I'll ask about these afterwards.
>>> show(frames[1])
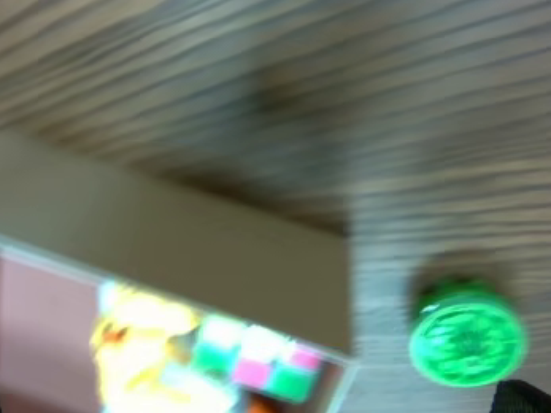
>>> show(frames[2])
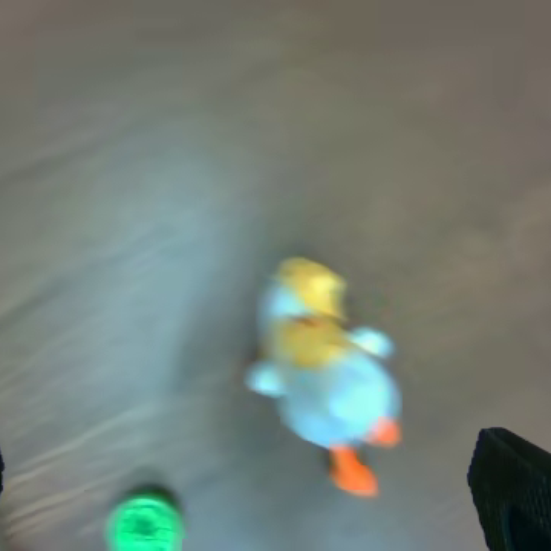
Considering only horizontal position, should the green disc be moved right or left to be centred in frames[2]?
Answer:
right
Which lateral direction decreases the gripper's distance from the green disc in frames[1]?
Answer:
right
